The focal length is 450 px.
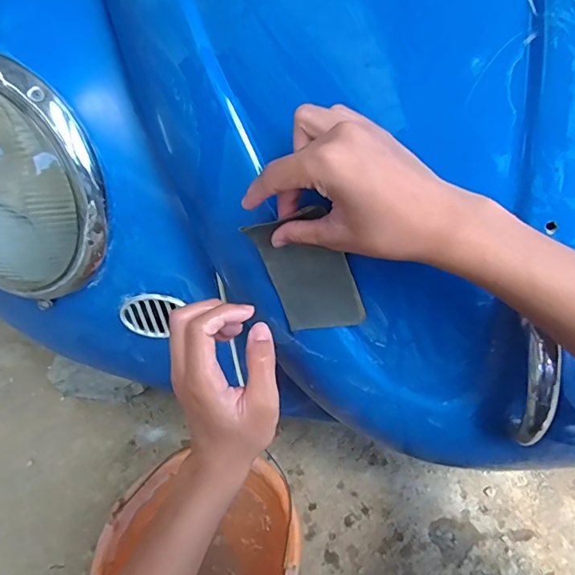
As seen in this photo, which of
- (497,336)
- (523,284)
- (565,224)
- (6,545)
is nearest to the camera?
(523,284)

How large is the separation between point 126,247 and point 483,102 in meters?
0.366

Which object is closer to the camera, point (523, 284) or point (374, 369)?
point (523, 284)

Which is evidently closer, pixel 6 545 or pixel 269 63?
pixel 269 63

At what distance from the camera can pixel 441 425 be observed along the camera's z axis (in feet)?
1.348

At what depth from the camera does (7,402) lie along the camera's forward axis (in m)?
0.888

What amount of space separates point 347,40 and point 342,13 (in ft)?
0.061

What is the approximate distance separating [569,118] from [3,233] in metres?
0.538

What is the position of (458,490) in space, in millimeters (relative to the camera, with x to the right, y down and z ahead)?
(265, 314, 694)

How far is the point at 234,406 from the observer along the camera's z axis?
1.082 feet

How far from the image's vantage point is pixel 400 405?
0.413 meters

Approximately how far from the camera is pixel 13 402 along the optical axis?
0.887 metres

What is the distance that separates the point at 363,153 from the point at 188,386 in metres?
0.196

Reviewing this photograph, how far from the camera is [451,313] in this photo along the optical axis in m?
0.361

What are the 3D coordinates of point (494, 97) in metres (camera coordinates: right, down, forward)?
(0.142, -0.130, 0.305)

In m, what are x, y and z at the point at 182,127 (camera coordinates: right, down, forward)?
(-0.089, -0.136, 0.383)

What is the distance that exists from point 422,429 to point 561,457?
138 mm

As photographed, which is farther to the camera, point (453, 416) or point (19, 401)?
point (19, 401)

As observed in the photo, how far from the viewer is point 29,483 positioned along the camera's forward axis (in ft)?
2.544

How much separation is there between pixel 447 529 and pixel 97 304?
1.896 feet

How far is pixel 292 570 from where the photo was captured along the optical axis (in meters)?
0.514

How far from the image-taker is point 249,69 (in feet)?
1.137

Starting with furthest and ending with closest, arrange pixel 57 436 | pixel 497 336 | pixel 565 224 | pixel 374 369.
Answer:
pixel 57 436 → pixel 374 369 → pixel 497 336 → pixel 565 224
